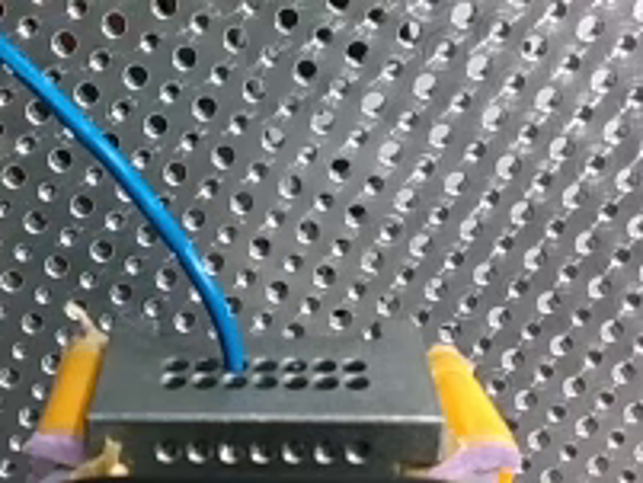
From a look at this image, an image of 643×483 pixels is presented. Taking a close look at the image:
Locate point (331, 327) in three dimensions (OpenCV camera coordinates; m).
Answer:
(0.004, 0.034, 0.382)

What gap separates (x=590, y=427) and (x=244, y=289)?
152 mm

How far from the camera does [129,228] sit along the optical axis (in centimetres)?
36.5

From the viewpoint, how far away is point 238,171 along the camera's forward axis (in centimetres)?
35.8

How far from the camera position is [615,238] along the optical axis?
371 millimetres

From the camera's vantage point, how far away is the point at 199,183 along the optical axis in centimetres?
36.0

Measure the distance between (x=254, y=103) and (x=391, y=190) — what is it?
0.061 m

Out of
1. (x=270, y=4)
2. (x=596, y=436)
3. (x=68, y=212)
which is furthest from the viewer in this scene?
(x=596, y=436)

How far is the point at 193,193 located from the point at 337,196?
5.4cm

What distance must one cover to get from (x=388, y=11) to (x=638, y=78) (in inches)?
3.61

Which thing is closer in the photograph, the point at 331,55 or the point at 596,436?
the point at 331,55

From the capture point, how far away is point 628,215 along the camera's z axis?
368 mm

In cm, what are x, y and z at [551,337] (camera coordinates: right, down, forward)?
(9.0, 3.7, 38.5)

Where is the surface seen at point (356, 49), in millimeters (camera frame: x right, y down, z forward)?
(13, -70, 350)

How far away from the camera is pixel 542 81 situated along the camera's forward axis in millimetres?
349

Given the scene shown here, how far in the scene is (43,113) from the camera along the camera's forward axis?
35.5 centimetres

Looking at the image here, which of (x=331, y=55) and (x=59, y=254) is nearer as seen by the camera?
(x=331, y=55)

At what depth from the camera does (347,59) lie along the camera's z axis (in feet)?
1.131

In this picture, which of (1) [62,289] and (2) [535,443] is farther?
(2) [535,443]

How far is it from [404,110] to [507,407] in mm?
131

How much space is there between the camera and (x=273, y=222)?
0.368m

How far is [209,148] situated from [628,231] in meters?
0.160

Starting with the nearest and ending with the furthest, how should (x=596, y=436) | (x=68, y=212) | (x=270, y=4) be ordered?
(x=270, y=4) < (x=68, y=212) < (x=596, y=436)
